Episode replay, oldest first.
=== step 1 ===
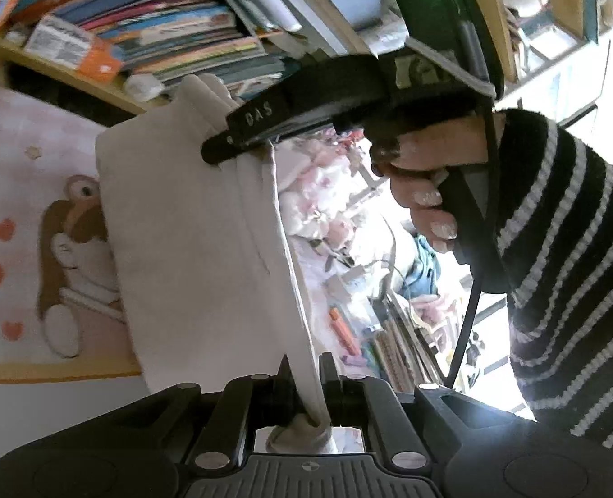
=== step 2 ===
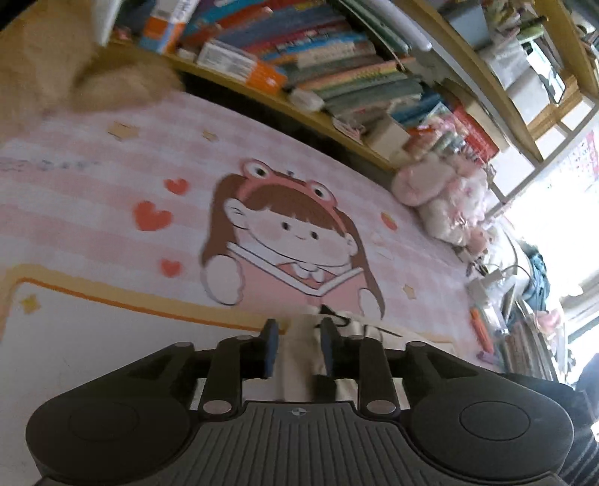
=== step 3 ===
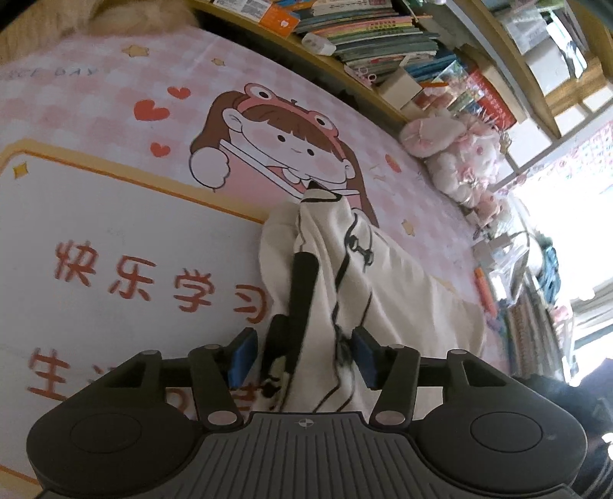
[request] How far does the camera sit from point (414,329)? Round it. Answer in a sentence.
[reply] I'd say 19 cm.
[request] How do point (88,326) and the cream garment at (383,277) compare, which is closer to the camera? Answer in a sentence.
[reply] Point (88,326) is nearer the lens.
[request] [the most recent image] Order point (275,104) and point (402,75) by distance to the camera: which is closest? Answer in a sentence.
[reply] That's point (275,104).
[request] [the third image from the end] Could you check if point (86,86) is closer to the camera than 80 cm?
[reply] Yes.
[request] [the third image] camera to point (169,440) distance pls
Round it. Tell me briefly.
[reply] Roughly 5 cm.
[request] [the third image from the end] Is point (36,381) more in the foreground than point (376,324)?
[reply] Yes.
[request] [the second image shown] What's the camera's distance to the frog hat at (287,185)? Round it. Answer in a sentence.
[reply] The frog hat at (287,185) sits about 34 cm away.
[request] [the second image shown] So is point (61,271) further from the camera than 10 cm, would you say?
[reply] Yes.
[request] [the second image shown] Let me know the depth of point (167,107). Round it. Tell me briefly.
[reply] Looks like 30 cm.
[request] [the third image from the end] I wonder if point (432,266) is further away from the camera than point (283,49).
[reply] Yes.
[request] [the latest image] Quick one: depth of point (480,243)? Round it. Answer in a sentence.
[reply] Point (480,243) sits about 50 cm away.
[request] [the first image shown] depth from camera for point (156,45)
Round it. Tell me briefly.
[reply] About 41 cm.
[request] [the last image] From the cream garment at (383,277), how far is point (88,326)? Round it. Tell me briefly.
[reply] Roughly 18 cm in a straight line.
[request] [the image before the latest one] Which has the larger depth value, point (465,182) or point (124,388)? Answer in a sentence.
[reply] The more distant is point (465,182).
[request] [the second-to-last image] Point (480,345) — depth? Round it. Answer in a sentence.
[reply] Its depth is about 41 cm.
